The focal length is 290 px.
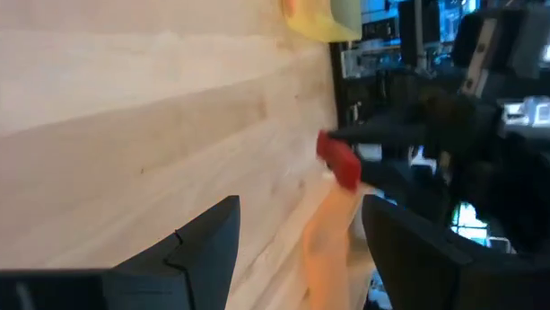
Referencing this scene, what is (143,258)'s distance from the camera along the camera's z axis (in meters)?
0.061

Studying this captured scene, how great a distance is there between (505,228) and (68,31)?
0.882ft

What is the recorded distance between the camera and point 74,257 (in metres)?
0.161

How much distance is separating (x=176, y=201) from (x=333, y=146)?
0.130 meters

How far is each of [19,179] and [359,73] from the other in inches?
23.64

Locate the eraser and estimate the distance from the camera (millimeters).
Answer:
(340, 161), 167 millimeters

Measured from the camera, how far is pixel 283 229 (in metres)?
0.384

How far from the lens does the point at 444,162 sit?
18.6cm

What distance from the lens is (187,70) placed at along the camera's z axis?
23.9 cm

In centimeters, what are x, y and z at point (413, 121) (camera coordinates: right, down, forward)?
(8.9, -2.1, 18.6)

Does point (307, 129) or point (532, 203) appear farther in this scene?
point (307, 129)

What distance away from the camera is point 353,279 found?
1.815ft

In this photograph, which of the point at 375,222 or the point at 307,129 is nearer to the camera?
the point at 375,222

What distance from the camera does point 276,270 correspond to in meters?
0.365

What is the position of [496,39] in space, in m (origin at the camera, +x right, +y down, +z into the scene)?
(0.121, -0.063, 0.157)

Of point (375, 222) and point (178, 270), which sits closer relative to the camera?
point (178, 270)

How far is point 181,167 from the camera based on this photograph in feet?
0.758

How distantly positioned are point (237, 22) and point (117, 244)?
0.767ft
